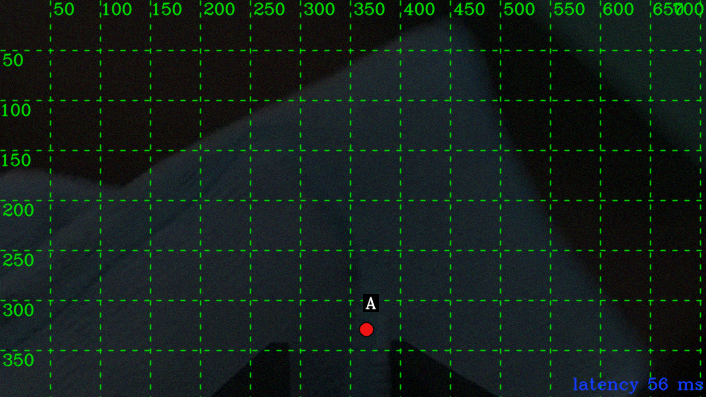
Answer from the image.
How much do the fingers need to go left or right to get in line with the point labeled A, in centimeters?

Right: 0.8 centimeters.

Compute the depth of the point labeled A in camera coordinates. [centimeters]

About 11.4 centimeters.

